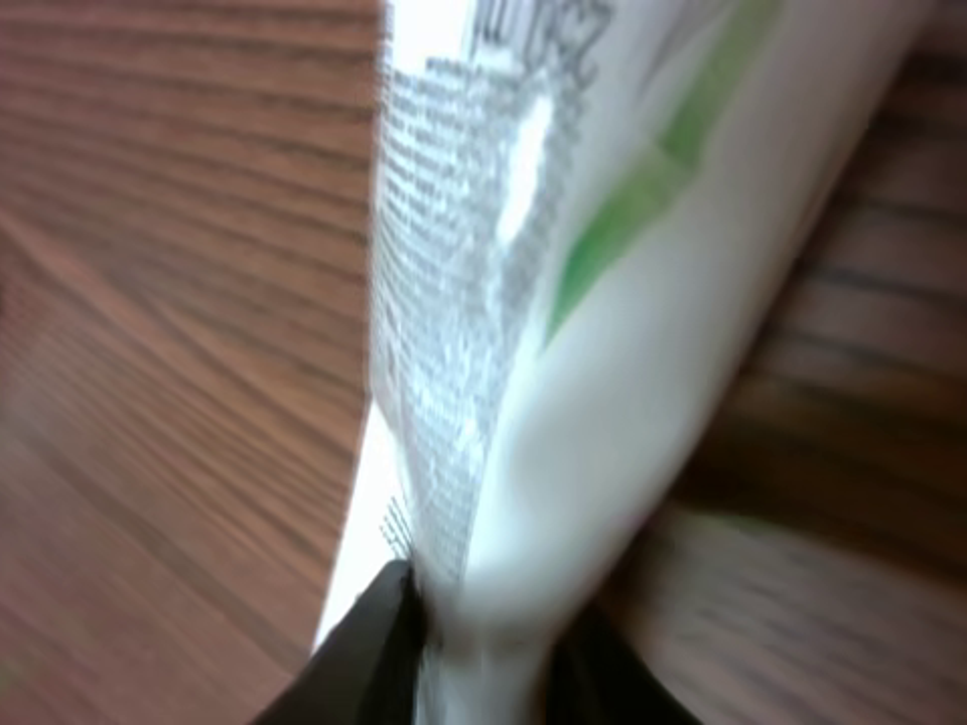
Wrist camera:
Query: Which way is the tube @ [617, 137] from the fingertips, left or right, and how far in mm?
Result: right 17
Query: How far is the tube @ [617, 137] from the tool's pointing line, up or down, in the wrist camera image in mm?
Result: up 63
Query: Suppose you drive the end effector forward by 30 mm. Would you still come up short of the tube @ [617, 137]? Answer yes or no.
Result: no
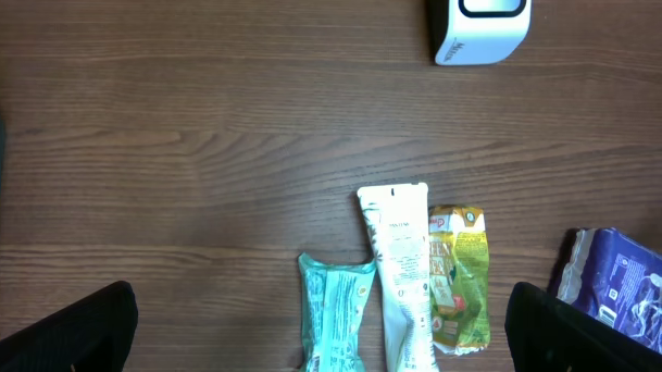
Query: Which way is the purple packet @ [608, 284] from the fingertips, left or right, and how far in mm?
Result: right 279
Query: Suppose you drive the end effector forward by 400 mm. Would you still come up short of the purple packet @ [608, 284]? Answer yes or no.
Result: no
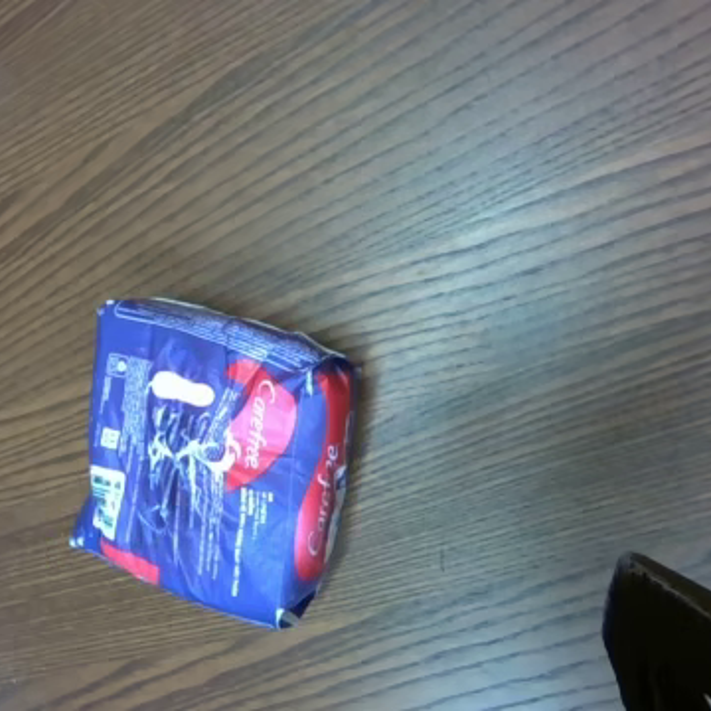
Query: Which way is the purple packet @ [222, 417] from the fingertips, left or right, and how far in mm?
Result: left 31
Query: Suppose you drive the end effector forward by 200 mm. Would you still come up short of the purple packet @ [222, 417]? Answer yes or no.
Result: no
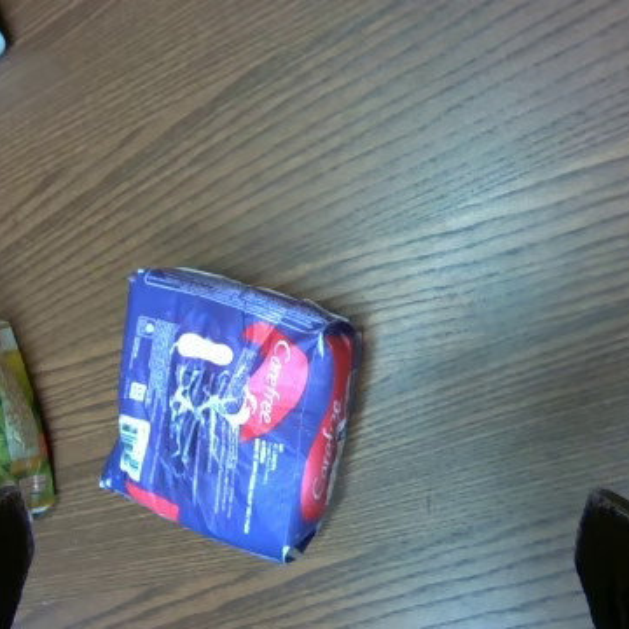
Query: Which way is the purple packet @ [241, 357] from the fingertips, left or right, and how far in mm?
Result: left 29
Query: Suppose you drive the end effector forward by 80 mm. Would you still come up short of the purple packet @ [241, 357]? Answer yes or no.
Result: yes
